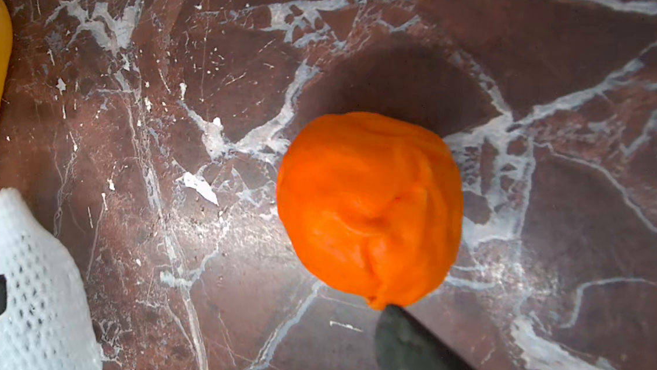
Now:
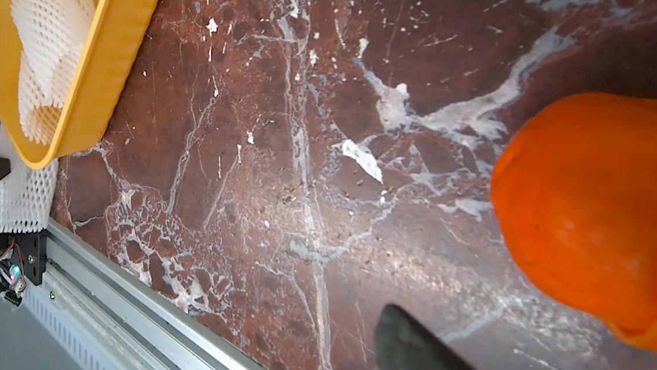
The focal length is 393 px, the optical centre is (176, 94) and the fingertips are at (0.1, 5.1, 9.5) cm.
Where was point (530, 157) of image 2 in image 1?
[290, 176]
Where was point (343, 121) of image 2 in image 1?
[181, 157]
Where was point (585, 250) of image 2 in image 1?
[327, 248]
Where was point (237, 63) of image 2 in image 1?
[88, 117]
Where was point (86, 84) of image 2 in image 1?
out of view
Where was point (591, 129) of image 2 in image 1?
[315, 148]
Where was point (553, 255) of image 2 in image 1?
[313, 254]
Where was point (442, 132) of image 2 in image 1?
[251, 153]
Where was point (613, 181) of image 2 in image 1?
[329, 190]
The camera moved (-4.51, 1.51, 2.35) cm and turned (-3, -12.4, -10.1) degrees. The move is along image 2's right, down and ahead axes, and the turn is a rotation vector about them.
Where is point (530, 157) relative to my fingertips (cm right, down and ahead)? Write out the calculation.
In image 1: (290, 176)
Lens distortion: small
Corrected for the turn = (290, 176) rotated by (3, 12.4, 10.1) degrees = (371, 189)
Shift in x = 371 − 530 = -159 px
Pixels from centre = 371 − 176 = 195 px
Depth = (focal length × move right − pixels from centre × move ahead) ÷ shift = (393 × (-4.51) − 195 × 2.35) ÷ (-159) = (-1772.43 − 458.25) ÷ (-159) = -2230.68 ÷ (-159) = 14.0 cm
Right of the camera ≈ 12.7 cm
Down from the camera ≈ 2.1 cm
From the fingertips = (right, down, depth) − fingertips = (12.7, 2.1, 14.0) − (0.1, 5.1, 9.5) = (12.6, -3.0, 4.5) cm
Is that point where the fingertips would close? no
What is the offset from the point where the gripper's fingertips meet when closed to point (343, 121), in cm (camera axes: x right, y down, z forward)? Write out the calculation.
In image 1: (181, 157)
Lens distortion: small
Corrected for the turn = (181, 157) rotated by (3, 12.4, 10.1) degrees = (257, 145)
Shift in x = 257 − 343 = -86 px
Pixels from centre = 257 − 176 = 81 px
Depth = (focal length × move right − pixels from centre × move ahead) ÷ shift = (393 × (-4.51) − 81 × 2.35) ÷ (-86) = (-1772.43 − 190.35) ÷ (-86) = -1962.78 ÷ (-86) = 22.8 cm
Right of the camera = (x − centre x) × depth ÷ focal length = (343 − 176) × 22.8 ÷ 393 = 9.7 cm
Down from the camera = (y − centre y) × depth ÷ focal length = (121 − 94) × 22.8 ÷ 393 = 1.6 cm
From the fingertips = (right, down, depth) − fingertips = (9.7, 1.6, 22.8) − (0.1, 5.1, 9.5) = (9.6, -3.5, 13.3) cm
Is that point where the fingertips would close? no
